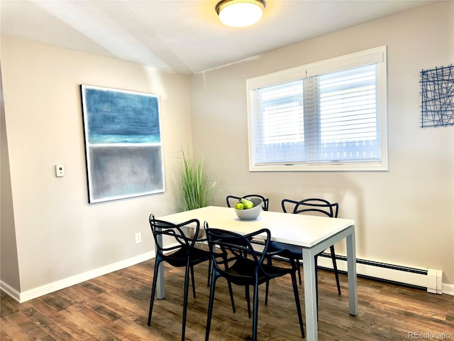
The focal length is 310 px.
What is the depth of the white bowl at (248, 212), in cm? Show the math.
Endpoints: (234, 209), (262, 209)
Actual size ≈ 21.7 cm
Size in the image = 262 - 234 = 28 px
Distance from the camera = focal length × actual size / size in the image = 310 × 21.7 / 28 = 240.2 cm
